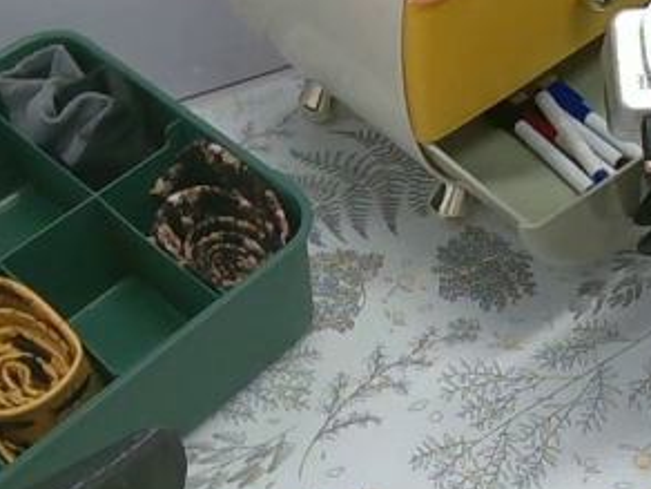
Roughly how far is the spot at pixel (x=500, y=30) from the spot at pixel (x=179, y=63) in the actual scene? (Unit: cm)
That's roughly 27.5 centimetres.

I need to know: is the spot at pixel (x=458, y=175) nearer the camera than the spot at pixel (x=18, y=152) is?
Yes.

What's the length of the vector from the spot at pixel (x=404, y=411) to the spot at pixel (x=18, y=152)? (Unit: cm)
Roughly 27.5 centimetres.

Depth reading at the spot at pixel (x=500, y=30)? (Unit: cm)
Close to 42.6 centimetres.

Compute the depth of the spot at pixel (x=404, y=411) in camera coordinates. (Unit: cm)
The spot at pixel (x=404, y=411) sits about 44.9 centimetres away.

